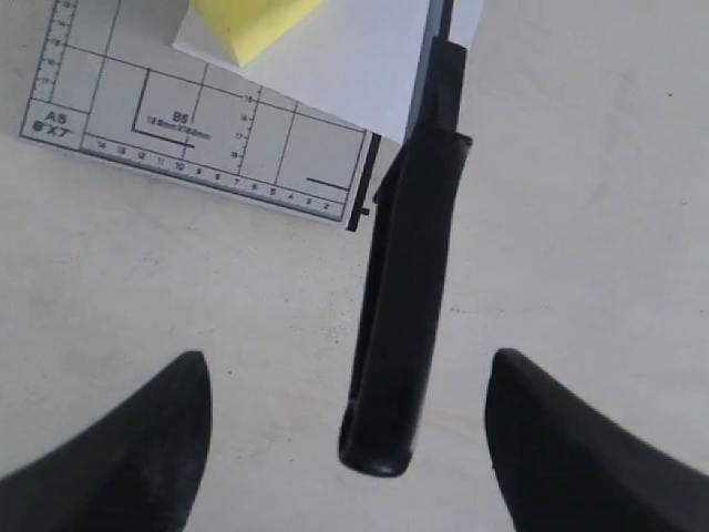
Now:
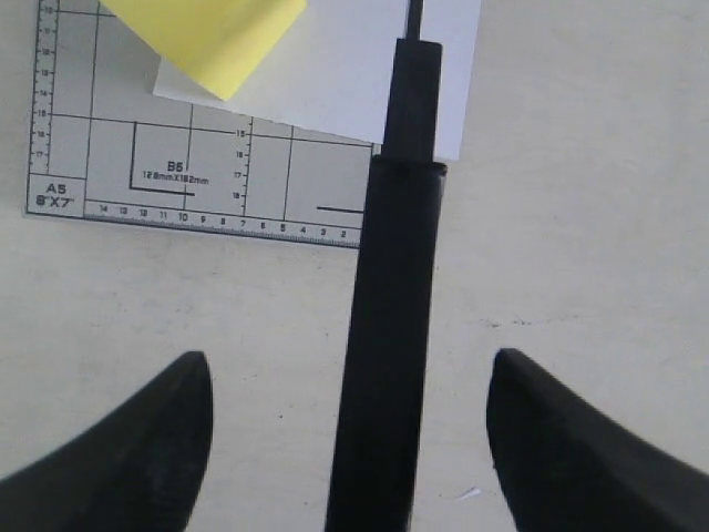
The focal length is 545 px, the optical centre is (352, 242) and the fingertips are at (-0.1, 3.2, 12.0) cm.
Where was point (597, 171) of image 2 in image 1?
[539, 183]
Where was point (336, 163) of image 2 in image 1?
[330, 141]
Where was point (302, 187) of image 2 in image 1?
[297, 158]
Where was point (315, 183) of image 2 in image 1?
[308, 156]
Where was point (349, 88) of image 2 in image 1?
[354, 77]
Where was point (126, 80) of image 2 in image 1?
[147, 28]
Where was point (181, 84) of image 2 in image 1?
[202, 43]
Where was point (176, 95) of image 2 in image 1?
[195, 52]
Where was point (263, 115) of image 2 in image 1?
[271, 86]
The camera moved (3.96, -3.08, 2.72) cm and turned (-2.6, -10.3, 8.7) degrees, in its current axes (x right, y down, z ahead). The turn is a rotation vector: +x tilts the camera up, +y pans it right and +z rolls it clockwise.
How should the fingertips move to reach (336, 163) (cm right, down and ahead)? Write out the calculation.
In image 1: (330, 141)
Lens distortion: small
With the camera's turn undone = (330, 141) rotated by (2.6, 10.3, -8.7) degrees = (411, 112)
Shift in x = 411 - 336 = 75 px
Pixels from centre = 411 - 352 = 59 px
Depth = (focal length × move right - pixels from centre × move ahead) / shift = (545 × 3.96 - 59 × 2.72) / 75 = (2158.2 - 160.48) / 75 = 1997.72 / 75 = 26.6 cm
Right of the camera = (x - centre x) × depth / focal length = (336 - 352) × 26.6 / 545 = -0.8 cm
Down from the camera = (y - centre y) × depth / focal length = (163 - 242) × 26.6 / 545 = -3.9 cm
Offset = (right, down, depth) - fingertips = (-0.8, -3.9, 26.6) - (-0.1, 3.2, 12.0) = (-0.7, -7.1, 14.6) cm
Is that point where the fingertips would close? no
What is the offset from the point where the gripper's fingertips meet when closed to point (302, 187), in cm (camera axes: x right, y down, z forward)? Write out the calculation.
In image 1: (297, 158)
Lens distortion: small
With the camera's turn undone = (297, 158) rotated by (2.6, 10.3, -8.7) degrees = (381, 135)
Shift in x = 381 - 302 = 79 px
Pixels from centre = 381 - 352 = 29 px
Depth = (focal length × move right - pixels from centre × move ahead) / shift = (545 × 3.96 - 29 × 2.72) / 79 = (2158.2 - 78.88) / 79 = 2079.32 / 79 = 26.3 cm
Right of the camera = (x - centre x) × depth / focal length = (302 - 352) × 26.3 / 545 = -2.4 cm
Down from the camera = (y - centre y) × depth / focal length = (187 - 242) × 26.3 / 545 = -2.7 cm
Offset = (right, down, depth) - fingertips = (-2.4, -2.7, 26.3) - (-0.1, 3.2, 12.0) = (-2.3, -5.9, 14.3) cm
Is that point where the fingertips would close? no
